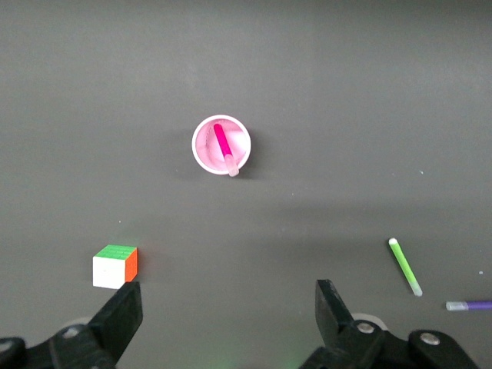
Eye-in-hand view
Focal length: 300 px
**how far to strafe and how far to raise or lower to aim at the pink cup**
6cm to the left, 9cm up

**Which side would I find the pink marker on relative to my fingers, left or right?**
Left

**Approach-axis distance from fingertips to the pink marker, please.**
About 30cm

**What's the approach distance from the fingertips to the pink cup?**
About 36cm

